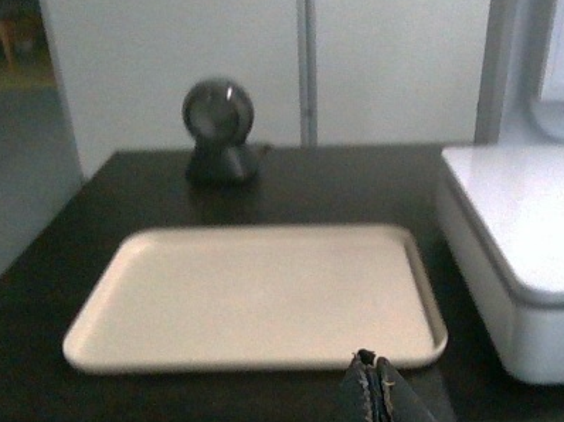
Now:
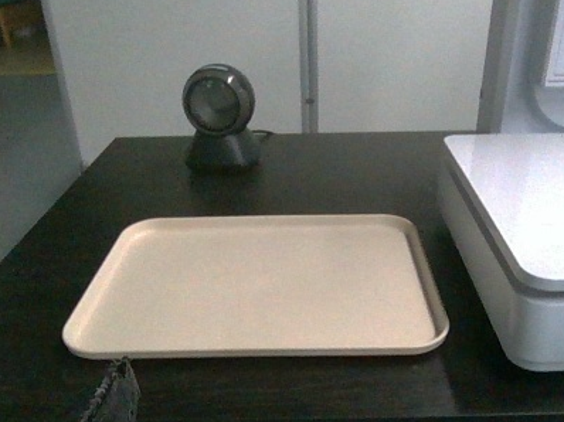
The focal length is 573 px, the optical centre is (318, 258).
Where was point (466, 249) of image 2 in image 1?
[465, 261]
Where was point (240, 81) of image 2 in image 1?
[239, 93]
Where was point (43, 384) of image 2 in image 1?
[43, 397]
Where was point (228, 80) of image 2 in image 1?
[228, 92]
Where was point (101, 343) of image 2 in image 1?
[101, 355]
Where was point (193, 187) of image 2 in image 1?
[193, 200]
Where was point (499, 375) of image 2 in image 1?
[498, 387]
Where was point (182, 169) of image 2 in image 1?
[181, 181]
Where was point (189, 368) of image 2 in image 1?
[189, 381]
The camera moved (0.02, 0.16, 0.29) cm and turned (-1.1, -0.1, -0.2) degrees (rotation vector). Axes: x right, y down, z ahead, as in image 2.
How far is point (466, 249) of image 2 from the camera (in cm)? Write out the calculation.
Same point in image 1: (465, 261)
Lens distortion: small
Without the rotation = (465, 261) rotated by (1.1, 0.1, 0.2) degrees = (466, 251)
Shift in y = 251 − 249 = 2 px, too small to triangulate
Depth ≈ 49.6 cm
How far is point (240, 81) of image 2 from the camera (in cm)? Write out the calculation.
Same point in image 1: (239, 93)
Lens distortion: small
Without the rotation = (239, 93) rotated by (1.1, 0.1, 0.2) degrees = (240, 81)
Shift in x = 240 − 240 = 0 px, too small to triangulate
Depth ≈ 71.9 cm
